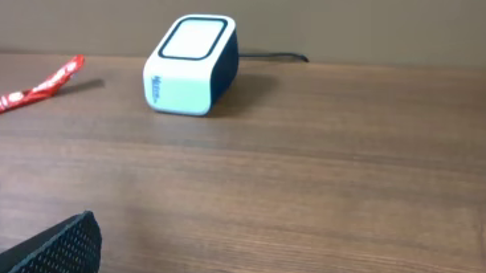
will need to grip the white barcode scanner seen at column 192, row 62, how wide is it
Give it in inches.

Close to 4.4 in.

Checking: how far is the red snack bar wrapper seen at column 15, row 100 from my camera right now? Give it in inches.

I'd estimate 22.0 in.

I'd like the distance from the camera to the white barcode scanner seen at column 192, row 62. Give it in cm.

The depth is 50.1 cm.

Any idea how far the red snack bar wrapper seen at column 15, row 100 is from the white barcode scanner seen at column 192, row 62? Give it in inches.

The distance is about 10.3 in.

